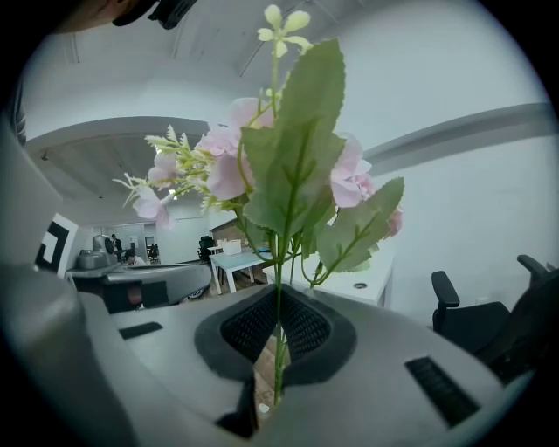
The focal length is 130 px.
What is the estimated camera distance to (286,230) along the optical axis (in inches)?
3.48

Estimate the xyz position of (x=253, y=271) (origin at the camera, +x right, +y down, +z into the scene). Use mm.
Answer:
(-570, 1045, 2695)

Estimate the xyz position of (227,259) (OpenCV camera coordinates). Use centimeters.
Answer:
(-69.9, 49.6, 164.2)

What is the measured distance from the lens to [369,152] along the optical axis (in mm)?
721

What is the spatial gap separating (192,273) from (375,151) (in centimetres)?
106.3

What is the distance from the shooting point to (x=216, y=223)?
4414 mm

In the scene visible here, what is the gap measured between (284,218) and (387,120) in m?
0.987

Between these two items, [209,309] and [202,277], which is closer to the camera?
[209,309]

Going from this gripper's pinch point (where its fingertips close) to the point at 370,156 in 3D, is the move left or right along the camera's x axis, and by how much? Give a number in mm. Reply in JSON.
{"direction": "right", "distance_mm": 655}

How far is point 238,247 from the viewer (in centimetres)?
202.6

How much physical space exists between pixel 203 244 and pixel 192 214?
136.7 centimetres

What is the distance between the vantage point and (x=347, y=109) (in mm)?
711

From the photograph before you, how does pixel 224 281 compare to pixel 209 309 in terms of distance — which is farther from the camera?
pixel 224 281

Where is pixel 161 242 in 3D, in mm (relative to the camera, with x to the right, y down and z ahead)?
(-4652, 782, 4090)

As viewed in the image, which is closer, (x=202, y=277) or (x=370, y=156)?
(x=202, y=277)

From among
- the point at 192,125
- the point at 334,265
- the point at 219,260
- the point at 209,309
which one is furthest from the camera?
the point at 219,260

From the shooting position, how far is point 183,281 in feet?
0.329

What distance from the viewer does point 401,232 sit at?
675 millimetres

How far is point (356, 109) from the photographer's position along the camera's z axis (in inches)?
26.02

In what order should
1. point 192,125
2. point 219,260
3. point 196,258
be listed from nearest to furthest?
point 192,125 < point 219,260 < point 196,258

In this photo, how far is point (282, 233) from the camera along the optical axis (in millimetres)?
91

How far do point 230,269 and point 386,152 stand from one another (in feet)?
5.529

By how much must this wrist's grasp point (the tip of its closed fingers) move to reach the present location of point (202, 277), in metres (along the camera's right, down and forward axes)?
(-0.074, 0.004, 0.014)

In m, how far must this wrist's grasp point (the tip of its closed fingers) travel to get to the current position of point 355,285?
0.579

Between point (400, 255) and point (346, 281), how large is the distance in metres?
0.494

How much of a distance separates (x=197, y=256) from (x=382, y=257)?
5900mm

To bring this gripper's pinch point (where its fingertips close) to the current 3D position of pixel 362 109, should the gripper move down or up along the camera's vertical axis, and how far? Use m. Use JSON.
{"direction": "up", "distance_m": 0.807}
